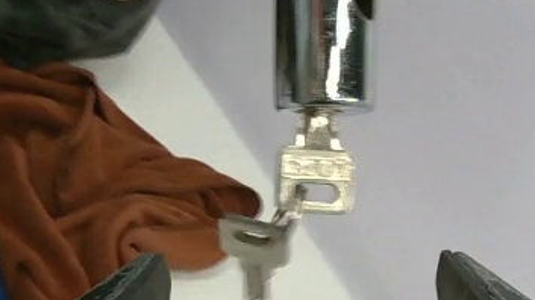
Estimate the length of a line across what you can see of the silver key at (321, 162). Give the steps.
Real span: about 1.7 cm
Edge pixels: (279, 162), (352, 162)
Span in the image = 352 - 279 = 73 px
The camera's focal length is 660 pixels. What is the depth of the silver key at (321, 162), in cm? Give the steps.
Depth = focal length * real span / span in the image = 660 * 1.7 / 73 = 15.4 cm
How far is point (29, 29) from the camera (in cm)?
46.1
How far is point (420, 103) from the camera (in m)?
0.72
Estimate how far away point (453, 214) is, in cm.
71.5
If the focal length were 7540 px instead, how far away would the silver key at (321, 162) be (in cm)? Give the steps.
Depth = focal length * real span / span in the image = 7540 * 1.7 / 73 = 175.6 cm
